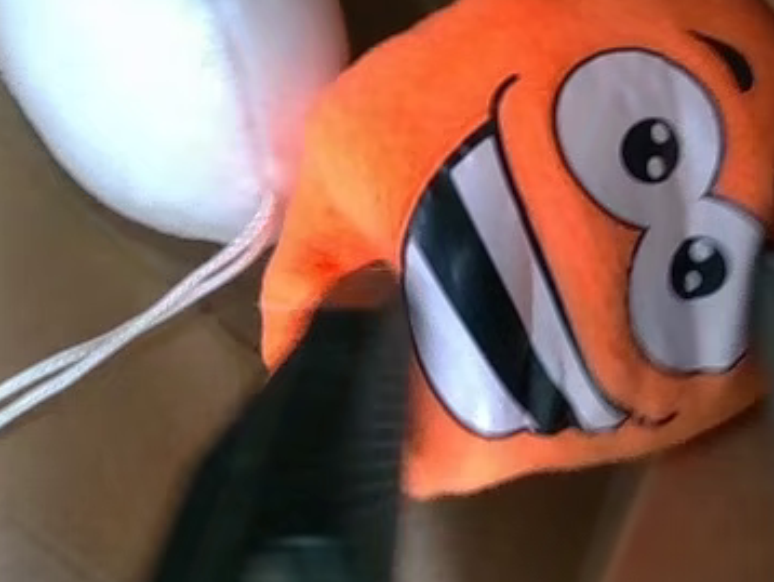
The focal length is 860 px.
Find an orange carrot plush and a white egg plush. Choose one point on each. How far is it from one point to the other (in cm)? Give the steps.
Orange carrot plush: pixel (565, 252), depth ≈ 9.3 cm
White egg plush: pixel (124, 57), depth ≈ 11.3 cm
Gap across the image ≈ 6.2 cm
Depth gap = 11.3 - 9.3 = 2.0 cm
Straight-line distance = √(gap across the image² + depth gap²) = √(6.2² + 2.0²) = 6.5 cm
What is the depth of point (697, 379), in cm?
9.8
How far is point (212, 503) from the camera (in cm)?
6.5
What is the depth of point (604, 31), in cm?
9.7
